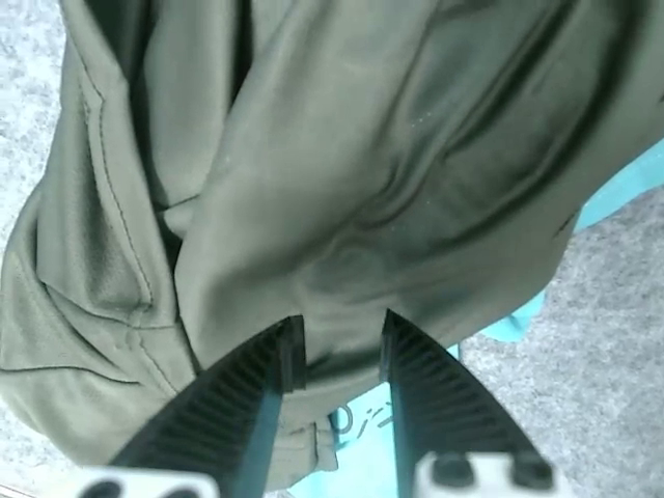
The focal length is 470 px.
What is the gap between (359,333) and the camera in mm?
139

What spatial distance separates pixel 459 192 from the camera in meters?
0.122

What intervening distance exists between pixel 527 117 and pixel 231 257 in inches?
3.19

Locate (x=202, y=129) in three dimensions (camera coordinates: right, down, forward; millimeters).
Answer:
(-30, -28, 110)

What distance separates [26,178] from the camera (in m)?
0.163

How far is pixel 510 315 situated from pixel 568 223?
1.31 inches

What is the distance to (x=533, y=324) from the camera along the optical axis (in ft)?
0.609

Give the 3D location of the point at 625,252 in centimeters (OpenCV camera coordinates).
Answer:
(11.0, 0.1, 17.5)

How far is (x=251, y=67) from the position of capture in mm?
99

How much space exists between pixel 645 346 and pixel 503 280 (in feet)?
0.327

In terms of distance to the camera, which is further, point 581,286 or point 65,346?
point 581,286

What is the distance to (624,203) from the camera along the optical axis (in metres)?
0.161

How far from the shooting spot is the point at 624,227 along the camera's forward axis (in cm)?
17.2

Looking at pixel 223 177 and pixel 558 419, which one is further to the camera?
pixel 558 419

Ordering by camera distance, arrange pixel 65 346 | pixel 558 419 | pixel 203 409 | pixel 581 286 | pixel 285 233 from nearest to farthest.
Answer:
pixel 203 409 → pixel 285 233 → pixel 65 346 → pixel 581 286 → pixel 558 419

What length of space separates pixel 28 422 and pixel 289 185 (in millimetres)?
155

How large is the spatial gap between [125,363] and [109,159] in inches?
2.49

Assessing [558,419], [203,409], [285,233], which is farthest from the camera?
[558,419]

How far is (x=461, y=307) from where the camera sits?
13.2cm

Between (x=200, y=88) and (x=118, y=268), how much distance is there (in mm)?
60

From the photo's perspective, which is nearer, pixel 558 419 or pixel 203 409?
pixel 203 409

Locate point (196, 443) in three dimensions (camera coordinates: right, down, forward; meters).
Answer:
(-0.024, 0.035, 0.085)

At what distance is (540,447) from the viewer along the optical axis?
20.8cm
